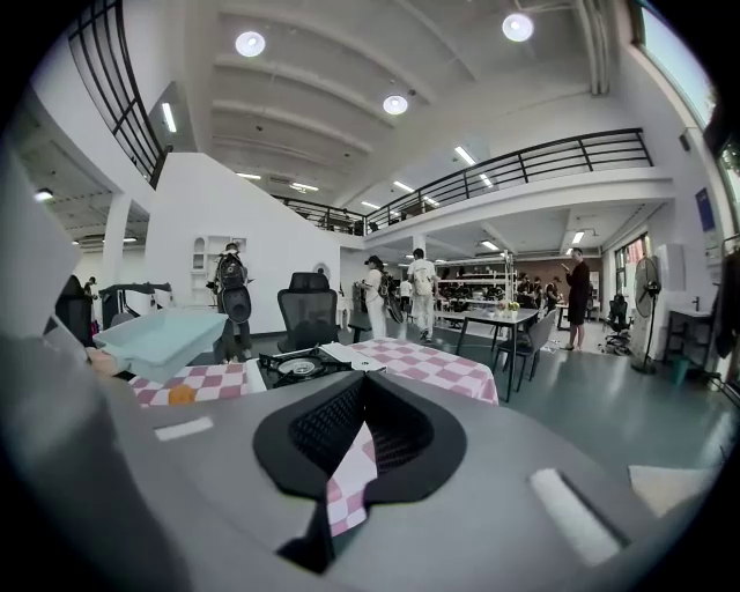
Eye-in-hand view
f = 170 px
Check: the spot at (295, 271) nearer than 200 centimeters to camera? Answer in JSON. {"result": false}
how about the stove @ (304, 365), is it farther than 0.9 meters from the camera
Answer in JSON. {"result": false}
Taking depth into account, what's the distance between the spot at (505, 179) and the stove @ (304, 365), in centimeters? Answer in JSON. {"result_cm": 439.0}
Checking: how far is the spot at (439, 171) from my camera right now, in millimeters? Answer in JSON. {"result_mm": 5484}
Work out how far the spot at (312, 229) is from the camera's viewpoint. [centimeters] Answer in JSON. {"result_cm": 367.4}
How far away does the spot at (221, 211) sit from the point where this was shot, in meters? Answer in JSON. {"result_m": 2.498}
